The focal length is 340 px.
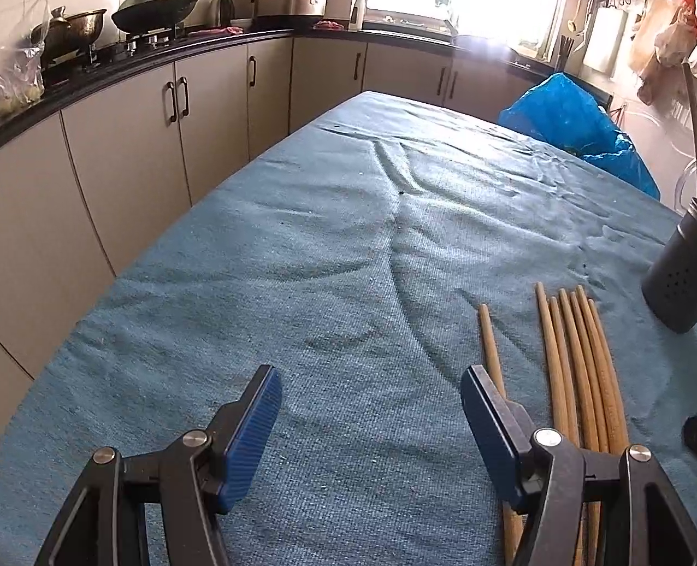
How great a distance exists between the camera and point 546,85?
570 millimetres

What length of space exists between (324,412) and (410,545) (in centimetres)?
6.7

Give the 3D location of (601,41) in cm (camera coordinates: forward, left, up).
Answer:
(91.2, -115.1, 114.1)

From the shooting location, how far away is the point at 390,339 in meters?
0.167

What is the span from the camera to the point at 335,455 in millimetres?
122

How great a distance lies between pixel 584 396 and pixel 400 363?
0.352ft

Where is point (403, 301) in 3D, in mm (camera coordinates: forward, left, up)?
(186, -31, -10)

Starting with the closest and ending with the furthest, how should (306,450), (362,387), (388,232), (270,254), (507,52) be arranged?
1. (306,450)
2. (362,387)
3. (270,254)
4. (388,232)
5. (507,52)

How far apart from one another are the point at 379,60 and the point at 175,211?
1027 mm

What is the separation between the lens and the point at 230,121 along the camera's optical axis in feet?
3.618

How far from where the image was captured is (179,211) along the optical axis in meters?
1.022

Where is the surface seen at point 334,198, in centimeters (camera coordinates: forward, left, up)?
(25.3, 1.1, 6.5)

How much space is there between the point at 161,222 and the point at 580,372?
110.7 centimetres

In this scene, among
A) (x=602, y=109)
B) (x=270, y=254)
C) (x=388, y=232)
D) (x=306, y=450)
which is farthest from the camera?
(x=602, y=109)

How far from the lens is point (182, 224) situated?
0.211 meters

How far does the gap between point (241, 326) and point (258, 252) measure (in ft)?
0.181

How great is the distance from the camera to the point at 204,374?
14.0 centimetres

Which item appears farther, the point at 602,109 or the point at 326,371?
the point at 602,109

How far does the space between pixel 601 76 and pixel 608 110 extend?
0.860ft

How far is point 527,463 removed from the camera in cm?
6.5

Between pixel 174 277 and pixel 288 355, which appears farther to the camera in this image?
pixel 174 277

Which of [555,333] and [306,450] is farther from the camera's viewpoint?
[555,333]

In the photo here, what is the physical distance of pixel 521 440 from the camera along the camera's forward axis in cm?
7.1
